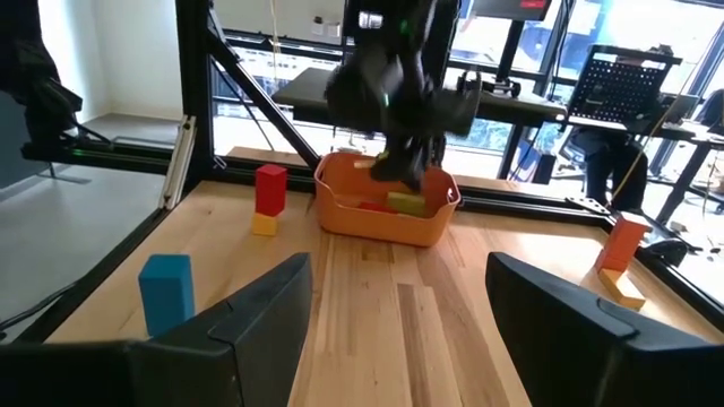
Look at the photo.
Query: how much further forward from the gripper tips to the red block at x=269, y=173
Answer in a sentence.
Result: The forward offset of the red block at x=269, y=173 from the gripper's fingertips along the approach axis is 14.0 inches.
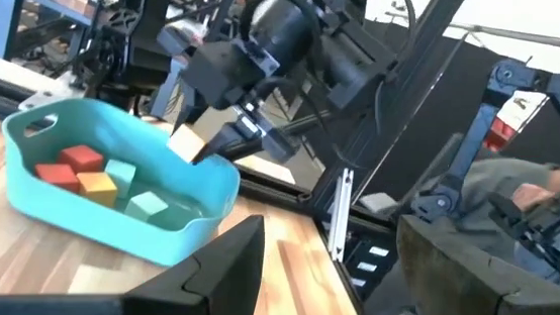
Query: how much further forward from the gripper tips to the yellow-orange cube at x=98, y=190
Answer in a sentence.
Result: The forward offset of the yellow-orange cube at x=98, y=190 from the gripper's fingertips along the approach axis is 8.1 inches.
